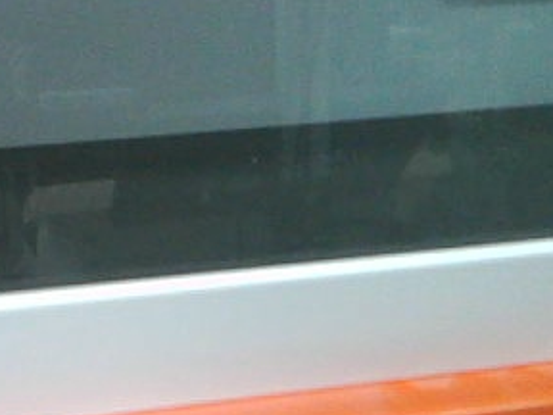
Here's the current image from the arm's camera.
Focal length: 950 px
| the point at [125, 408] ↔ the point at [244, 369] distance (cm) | 3 |
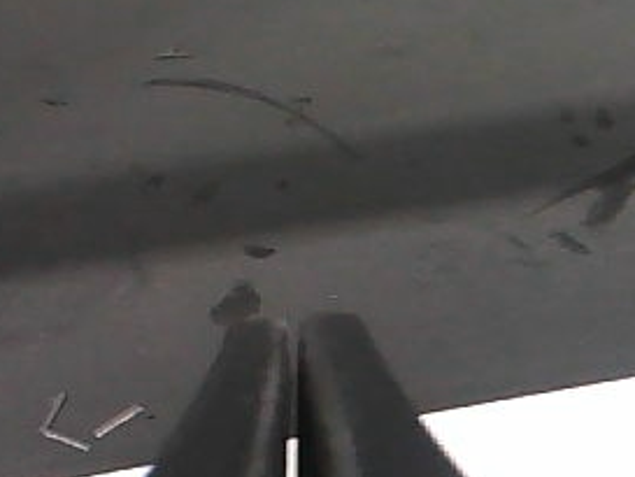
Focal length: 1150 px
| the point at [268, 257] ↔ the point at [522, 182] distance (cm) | 12 |
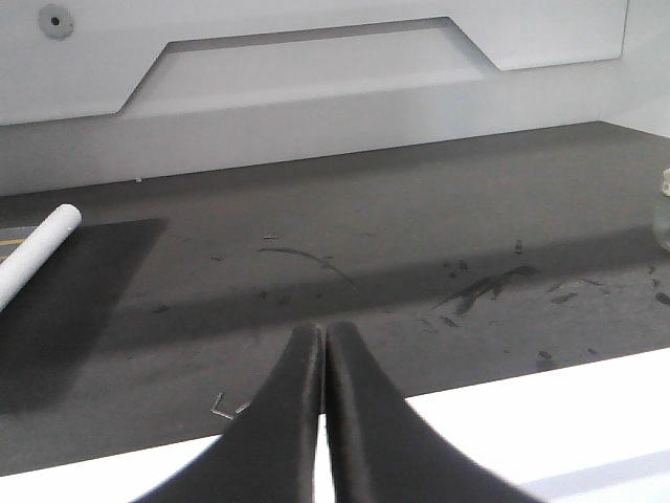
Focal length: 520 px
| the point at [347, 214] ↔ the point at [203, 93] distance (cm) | 41 |
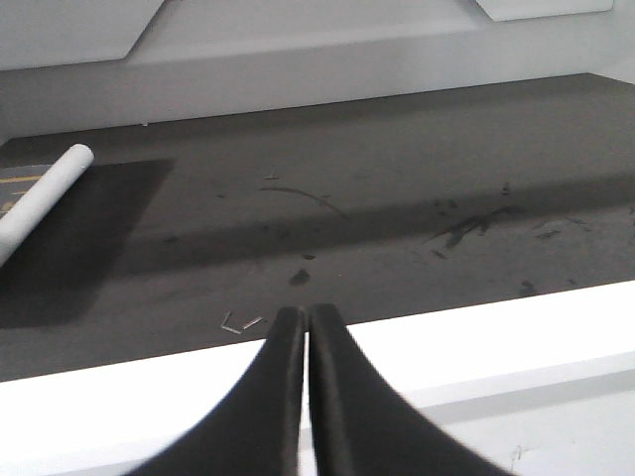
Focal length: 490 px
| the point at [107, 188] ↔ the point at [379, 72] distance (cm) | 60 |
